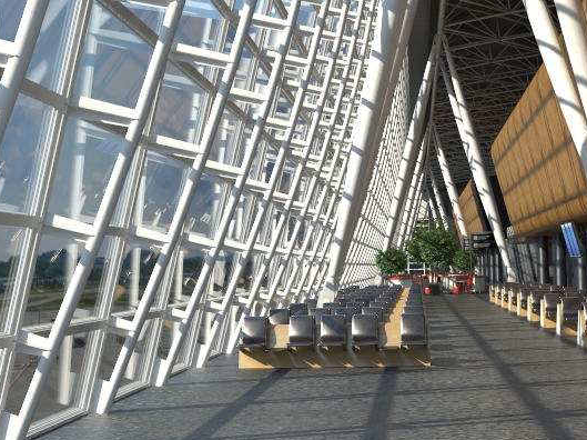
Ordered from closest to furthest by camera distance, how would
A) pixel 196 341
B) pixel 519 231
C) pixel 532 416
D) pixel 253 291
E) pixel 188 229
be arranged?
pixel 532 416 → pixel 188 229 → pixel 196 341 → pixel 253 291 → pixel 519 231

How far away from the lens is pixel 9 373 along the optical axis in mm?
9014

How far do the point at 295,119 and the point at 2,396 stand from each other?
9.07 metres

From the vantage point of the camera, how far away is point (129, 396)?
13.2 m

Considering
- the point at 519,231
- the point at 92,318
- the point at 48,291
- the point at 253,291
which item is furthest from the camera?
the point at 519,231

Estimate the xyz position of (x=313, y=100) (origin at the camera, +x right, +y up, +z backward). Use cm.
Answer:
(51, 304, -2517)

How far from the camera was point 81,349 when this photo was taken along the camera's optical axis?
11.2 meters

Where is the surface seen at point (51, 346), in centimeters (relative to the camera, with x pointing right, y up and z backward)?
(-222, -116, -891)

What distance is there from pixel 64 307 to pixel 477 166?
48.1 meters

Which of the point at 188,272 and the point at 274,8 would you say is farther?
the point at 274,8

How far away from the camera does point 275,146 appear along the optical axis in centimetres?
2069

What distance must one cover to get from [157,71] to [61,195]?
64.7 inches

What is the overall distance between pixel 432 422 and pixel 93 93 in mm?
4893

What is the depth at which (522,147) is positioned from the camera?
131 ft

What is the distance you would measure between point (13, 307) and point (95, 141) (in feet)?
6.87

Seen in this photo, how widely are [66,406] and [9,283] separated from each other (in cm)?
275

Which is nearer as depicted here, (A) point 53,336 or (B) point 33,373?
(A) point 53,336

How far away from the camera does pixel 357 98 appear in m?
35.8

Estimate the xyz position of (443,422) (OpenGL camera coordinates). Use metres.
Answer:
(1.59, -2.15, -10.31)

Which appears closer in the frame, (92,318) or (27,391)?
(27,391)

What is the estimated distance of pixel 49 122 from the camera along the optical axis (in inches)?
351

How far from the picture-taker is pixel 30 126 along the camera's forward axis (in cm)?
853

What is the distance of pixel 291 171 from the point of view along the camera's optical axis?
79.4 ft
